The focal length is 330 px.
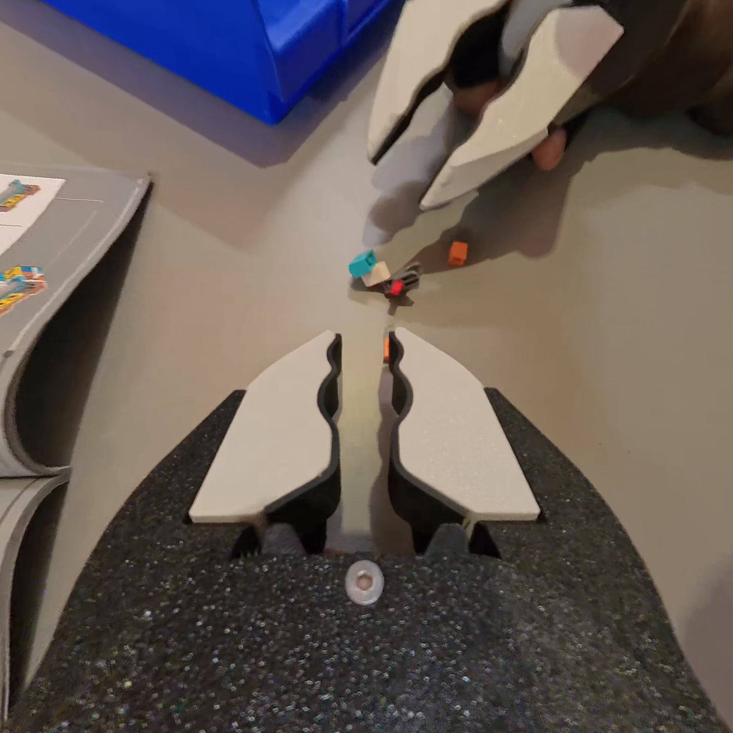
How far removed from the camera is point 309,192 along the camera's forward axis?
7.80 inches

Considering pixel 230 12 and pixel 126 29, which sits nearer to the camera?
pixel 230 12

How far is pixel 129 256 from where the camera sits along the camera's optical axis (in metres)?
0.179

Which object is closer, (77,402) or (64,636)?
(64,636)

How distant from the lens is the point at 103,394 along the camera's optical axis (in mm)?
160

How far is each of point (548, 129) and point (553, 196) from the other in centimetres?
9.1

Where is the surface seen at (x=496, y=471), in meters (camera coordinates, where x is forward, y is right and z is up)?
(0.072, 0.028, -0.022)

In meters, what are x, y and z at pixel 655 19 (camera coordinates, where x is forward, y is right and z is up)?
(0.118, 0.108, 0.129)

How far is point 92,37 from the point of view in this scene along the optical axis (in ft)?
0.717

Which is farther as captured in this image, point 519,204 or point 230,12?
point 519,204

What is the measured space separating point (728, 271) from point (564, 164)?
4.74 inches

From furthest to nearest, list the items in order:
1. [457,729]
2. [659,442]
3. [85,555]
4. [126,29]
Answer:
[126,29]
[659,442]
[85,555]
[457,729]

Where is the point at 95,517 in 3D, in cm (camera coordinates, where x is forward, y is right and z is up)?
(14.6, -11.8, -6.5)

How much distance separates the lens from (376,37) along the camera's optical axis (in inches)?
9.34

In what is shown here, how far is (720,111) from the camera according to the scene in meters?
0.211

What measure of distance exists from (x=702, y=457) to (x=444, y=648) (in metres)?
0.205

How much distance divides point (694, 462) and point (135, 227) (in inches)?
12.76

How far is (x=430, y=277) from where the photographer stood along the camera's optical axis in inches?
7.41

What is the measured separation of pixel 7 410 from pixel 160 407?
50mm

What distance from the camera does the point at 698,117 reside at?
0.737 feet

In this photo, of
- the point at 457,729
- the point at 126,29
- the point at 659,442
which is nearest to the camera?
the point at 457,729

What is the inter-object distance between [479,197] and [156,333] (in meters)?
0.204

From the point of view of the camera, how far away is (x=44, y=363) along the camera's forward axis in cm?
16.2
